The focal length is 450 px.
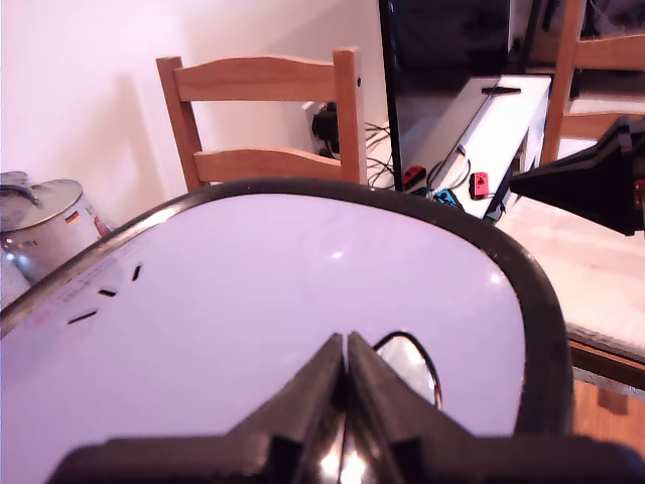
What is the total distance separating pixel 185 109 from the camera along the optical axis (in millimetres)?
657

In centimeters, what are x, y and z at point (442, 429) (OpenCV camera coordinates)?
(2.0, 3.3, 8.0)

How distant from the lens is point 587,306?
66.7 cm

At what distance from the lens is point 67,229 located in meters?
0.426

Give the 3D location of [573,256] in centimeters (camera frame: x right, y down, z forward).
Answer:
(40.5, 2.8, 75.1)

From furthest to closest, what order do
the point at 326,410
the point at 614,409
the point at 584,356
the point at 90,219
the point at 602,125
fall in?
the point at 602,125, the point at 584,356, the point at 90,219, the point at 614,409, the point at 326,410

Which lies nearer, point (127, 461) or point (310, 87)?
point (127, 461)

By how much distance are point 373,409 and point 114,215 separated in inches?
26.56

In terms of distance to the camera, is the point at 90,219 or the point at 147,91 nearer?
the point at 90,219

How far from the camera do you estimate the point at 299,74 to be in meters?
0.559

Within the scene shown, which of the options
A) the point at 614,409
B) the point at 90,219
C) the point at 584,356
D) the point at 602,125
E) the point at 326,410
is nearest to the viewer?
the point at 326,410

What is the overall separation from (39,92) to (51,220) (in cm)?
23.8

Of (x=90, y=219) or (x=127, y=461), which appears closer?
(x=127, y=461)

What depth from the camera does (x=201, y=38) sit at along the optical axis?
0.751 meters

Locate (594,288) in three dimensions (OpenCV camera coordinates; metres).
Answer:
(0.402, 0.074, 0.689)

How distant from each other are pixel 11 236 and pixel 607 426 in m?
0.503

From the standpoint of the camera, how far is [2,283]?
38.2 cm

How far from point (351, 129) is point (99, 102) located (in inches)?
13.92

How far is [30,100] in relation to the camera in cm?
55.5

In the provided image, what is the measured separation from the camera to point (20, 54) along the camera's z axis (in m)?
0.534

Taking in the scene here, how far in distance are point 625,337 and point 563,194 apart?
0.402 metres

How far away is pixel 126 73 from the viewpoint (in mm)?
652

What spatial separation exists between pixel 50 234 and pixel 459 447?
450mm
